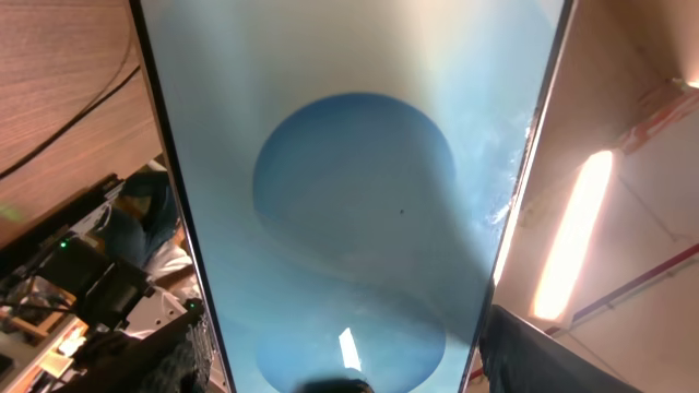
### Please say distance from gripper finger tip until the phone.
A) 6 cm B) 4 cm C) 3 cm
A) 6 cm

